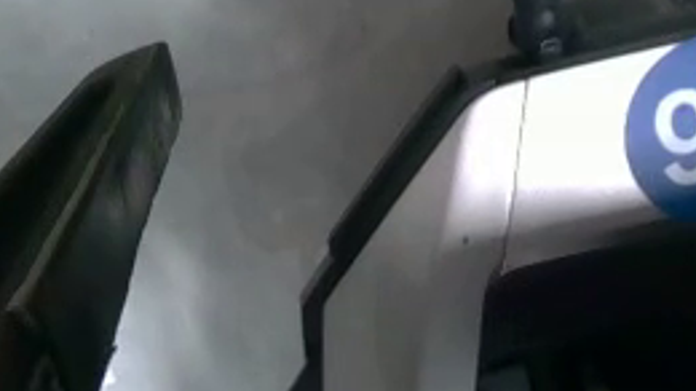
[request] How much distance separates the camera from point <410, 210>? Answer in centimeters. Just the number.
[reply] 44.7
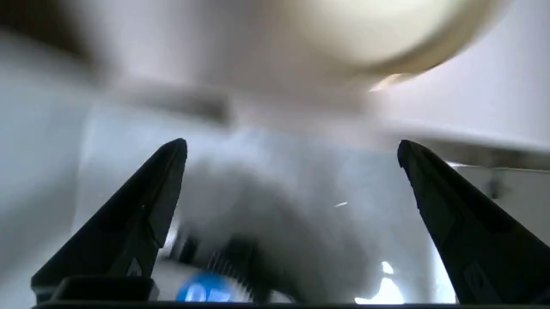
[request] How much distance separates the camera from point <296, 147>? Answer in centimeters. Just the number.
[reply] 62.2
